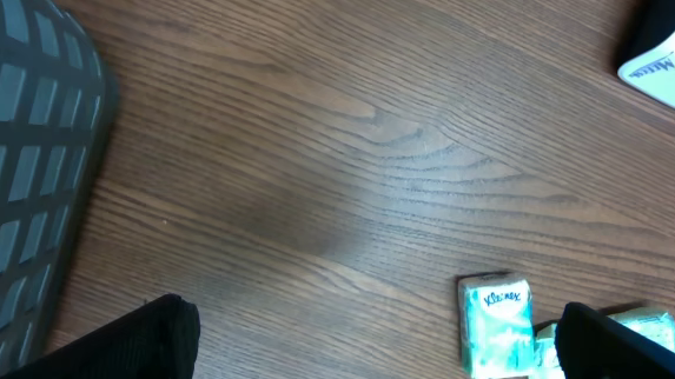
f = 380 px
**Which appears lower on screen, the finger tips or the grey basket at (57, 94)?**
the finger tips

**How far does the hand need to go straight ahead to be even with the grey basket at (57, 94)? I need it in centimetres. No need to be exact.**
approximately 11 cm

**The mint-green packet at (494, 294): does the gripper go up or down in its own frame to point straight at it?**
down

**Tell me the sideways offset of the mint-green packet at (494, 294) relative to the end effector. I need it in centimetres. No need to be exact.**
right by 9 cm

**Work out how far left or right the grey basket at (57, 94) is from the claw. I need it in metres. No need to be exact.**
left by 0.15 m

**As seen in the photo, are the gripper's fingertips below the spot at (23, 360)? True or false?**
false

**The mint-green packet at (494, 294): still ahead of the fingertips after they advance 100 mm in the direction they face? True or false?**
true

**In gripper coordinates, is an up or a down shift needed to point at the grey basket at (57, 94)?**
up

